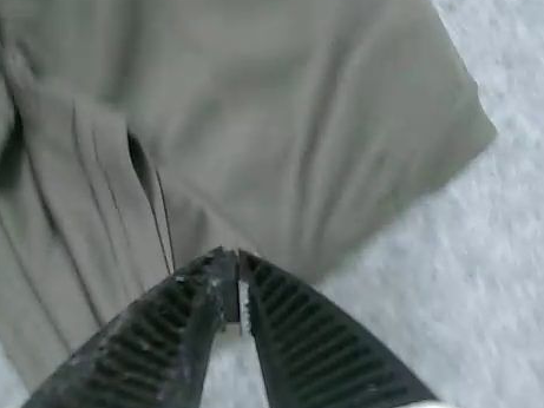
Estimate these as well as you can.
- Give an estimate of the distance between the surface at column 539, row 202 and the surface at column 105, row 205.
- 22.2 centimetres.
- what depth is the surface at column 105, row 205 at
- 20.5 centimetres.
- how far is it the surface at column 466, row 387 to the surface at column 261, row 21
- 21.1 centimetres.
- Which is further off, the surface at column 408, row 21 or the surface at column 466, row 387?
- The surface at column 466, row 387.
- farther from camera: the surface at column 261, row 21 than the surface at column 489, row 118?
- No.
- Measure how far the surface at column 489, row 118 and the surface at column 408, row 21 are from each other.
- 6.6 centimetres.
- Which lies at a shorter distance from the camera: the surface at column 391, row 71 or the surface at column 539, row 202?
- The surface at column 391, row 71.
